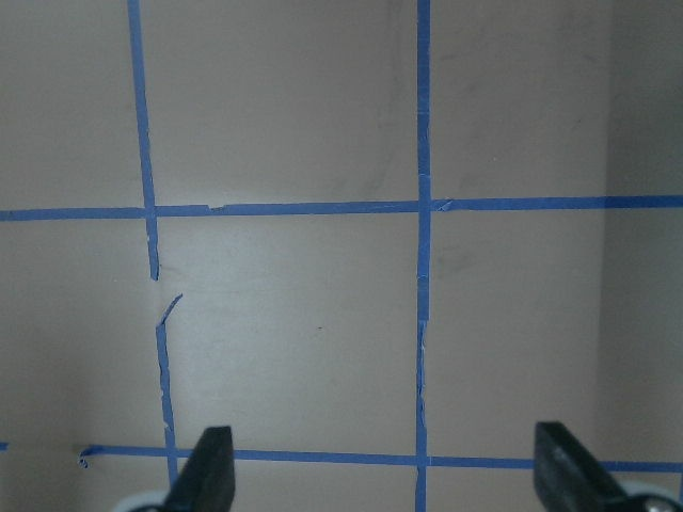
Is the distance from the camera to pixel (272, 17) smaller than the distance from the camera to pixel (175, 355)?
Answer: Yes
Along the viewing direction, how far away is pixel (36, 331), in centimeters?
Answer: 48.7
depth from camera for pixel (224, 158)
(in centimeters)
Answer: 43.7
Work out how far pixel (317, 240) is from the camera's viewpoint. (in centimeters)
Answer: 44.2
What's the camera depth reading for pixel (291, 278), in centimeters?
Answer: 45.1
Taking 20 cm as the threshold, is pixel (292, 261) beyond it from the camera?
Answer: Yes
